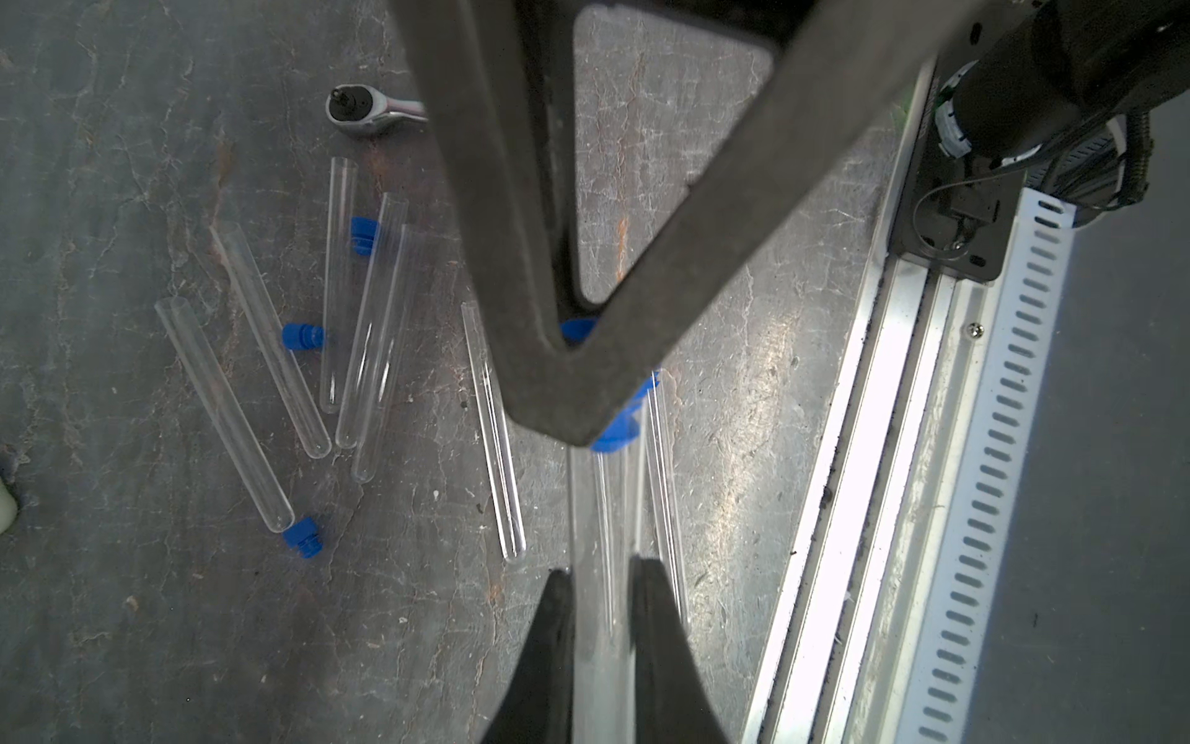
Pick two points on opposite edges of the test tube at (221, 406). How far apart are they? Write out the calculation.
Physical size: about 15.5 cm
Edges: (167, 298), (284, 530)
Size in the image = sqrt((284 - 167)^2 + (530 - 298)^2) = 260 px
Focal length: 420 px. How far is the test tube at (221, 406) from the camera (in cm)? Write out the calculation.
Depth = focal length * physical size / size in the image = 420 * 15.5 / 260 = 25.0 cm
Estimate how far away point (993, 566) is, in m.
0.258
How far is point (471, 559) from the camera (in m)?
0.252
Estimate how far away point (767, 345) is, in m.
0.269
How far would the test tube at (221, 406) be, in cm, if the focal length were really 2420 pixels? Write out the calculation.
Depth = focal length * physical size / size in the image = 2420 * 15.5 / 260 = 144.3 cm
